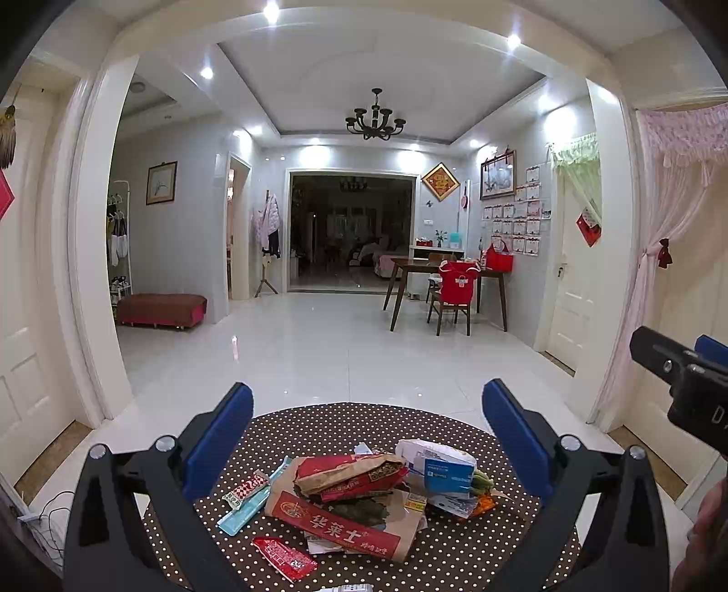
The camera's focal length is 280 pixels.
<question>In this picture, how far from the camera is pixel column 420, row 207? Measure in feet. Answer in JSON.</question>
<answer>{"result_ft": 15.0}</answer>
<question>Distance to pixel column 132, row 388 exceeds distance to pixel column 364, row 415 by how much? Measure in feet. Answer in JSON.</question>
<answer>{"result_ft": 3.2}</answer>
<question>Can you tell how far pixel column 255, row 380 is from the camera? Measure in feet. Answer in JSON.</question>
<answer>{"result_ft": 6.1}</answer>
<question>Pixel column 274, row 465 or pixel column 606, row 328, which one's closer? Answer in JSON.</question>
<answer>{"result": "pixel column 274, row 465"}</answer>
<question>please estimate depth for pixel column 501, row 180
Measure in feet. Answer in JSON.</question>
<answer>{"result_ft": 10.6}</answer>
